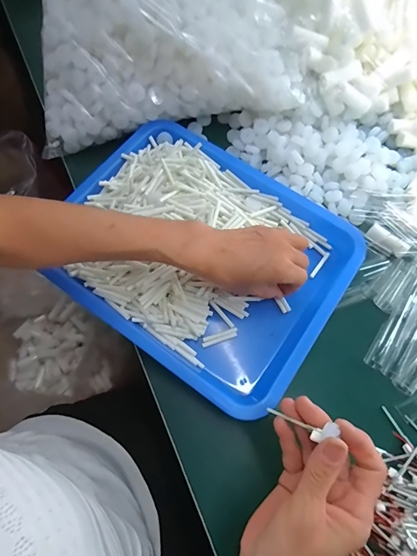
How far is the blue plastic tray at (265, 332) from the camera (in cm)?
42.6
